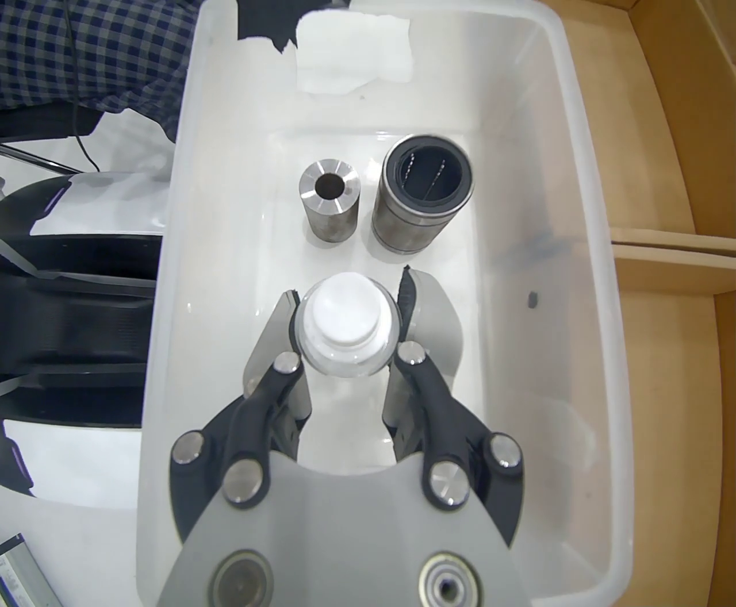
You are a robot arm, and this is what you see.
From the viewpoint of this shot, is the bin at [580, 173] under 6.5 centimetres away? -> No
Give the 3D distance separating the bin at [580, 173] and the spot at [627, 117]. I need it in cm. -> About 22 centimetres
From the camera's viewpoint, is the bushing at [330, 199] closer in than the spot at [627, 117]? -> Yes
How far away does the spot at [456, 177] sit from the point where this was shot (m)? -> About 0.15 metres
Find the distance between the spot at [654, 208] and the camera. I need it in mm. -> About 223 millimetres
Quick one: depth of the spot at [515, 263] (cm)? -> About 17 centimetres
